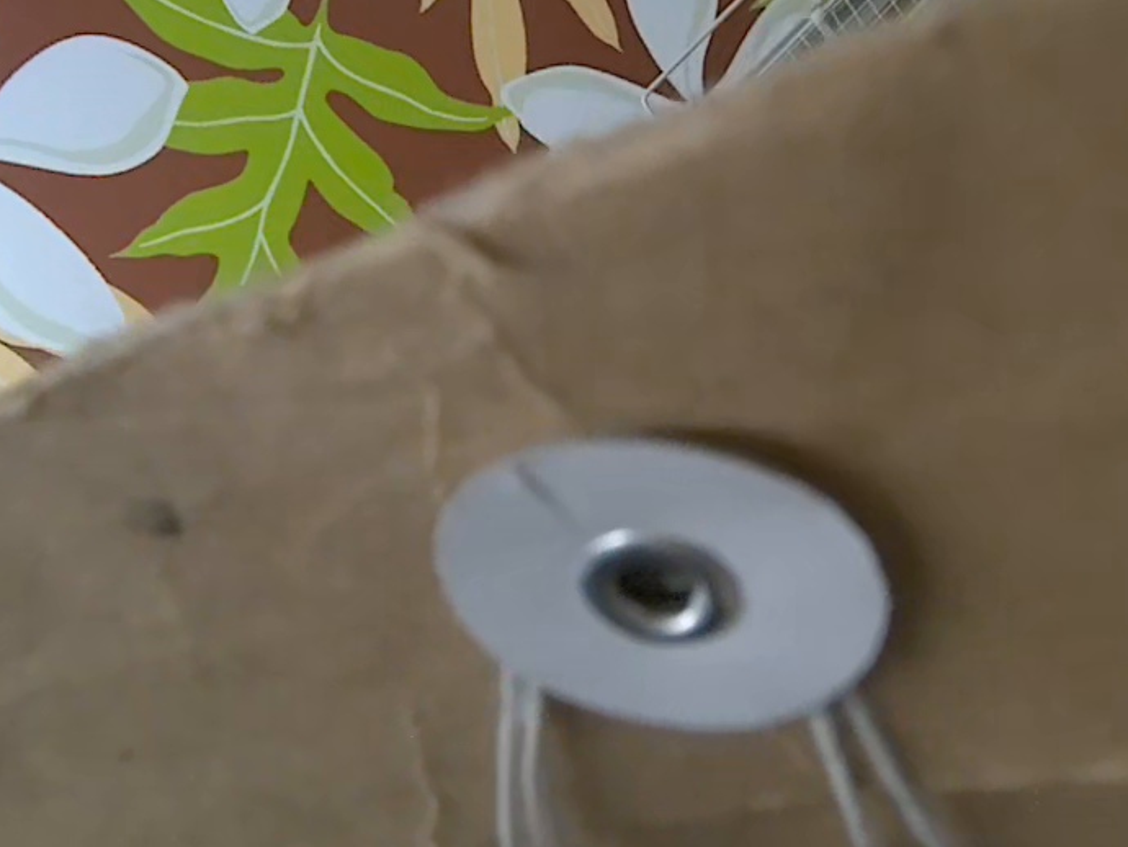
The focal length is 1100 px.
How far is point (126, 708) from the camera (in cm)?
7.9
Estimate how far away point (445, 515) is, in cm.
6.1
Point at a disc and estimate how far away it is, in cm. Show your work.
Location: (658, 578)
Edges: (436, 541), (886, 625)
Apparent size = sqrt((886 - 436)^2 + (625 - 541)^2) = 458 px
Physical size ≈ 2.5 cm
Distance = focal length * physical size / apparent size = 1100 * 2.5 / 458 = 6.0 cm
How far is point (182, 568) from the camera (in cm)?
6.9
